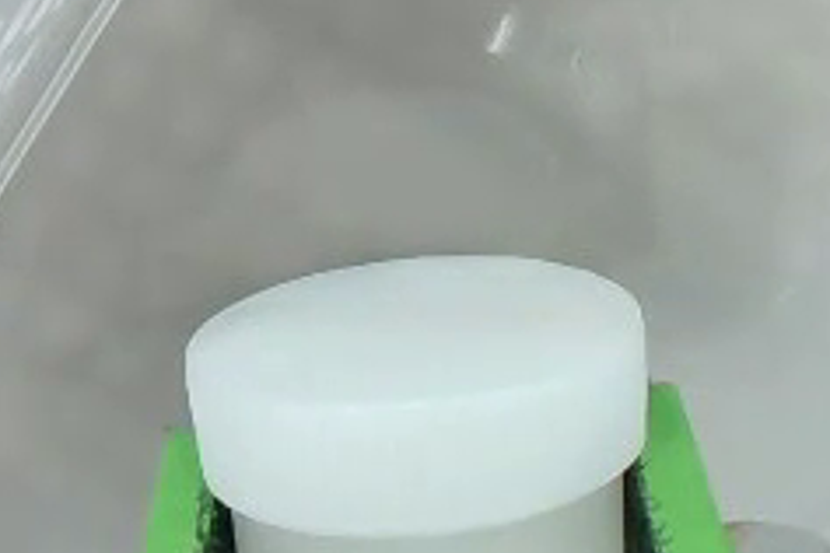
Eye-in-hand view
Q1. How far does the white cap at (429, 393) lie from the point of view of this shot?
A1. Looks like 12.0 centimetres.

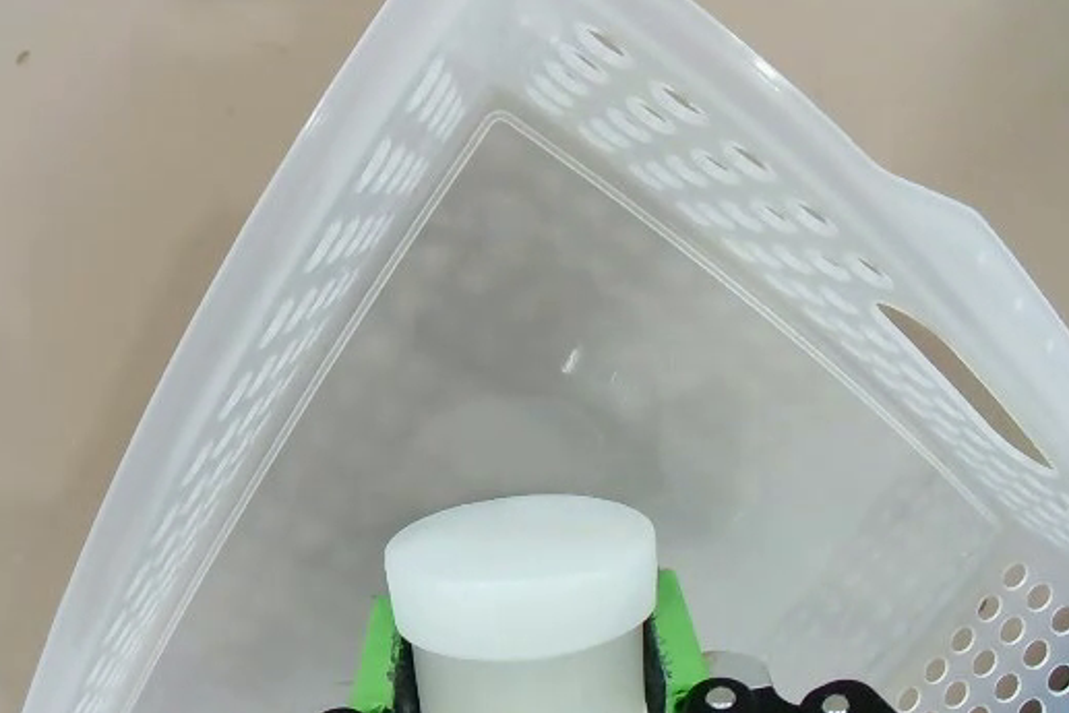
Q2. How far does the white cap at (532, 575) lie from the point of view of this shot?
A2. Looks like 12.0 centimetres.

